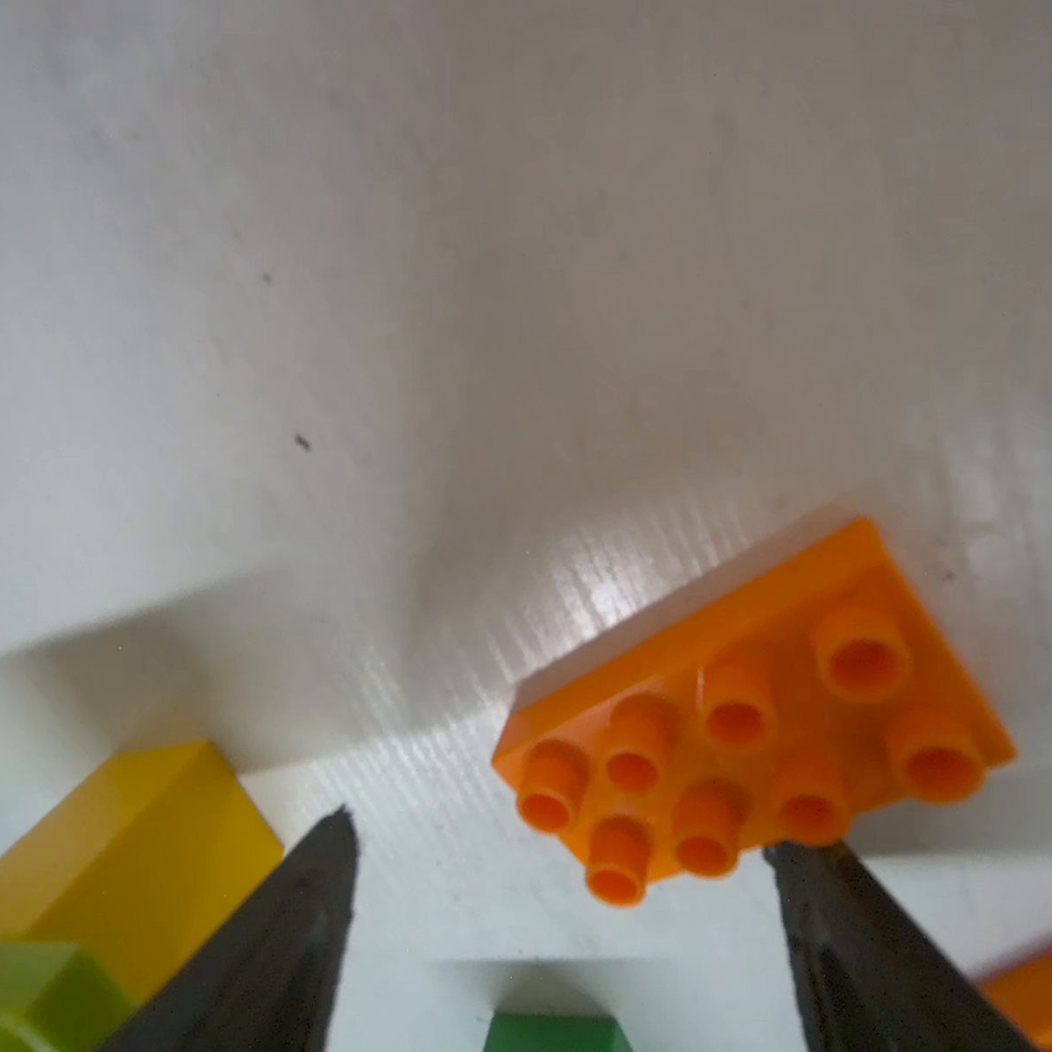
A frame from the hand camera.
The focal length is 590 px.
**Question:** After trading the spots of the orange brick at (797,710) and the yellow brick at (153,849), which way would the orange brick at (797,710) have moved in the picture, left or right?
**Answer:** left

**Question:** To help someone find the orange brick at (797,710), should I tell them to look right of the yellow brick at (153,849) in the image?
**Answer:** yes

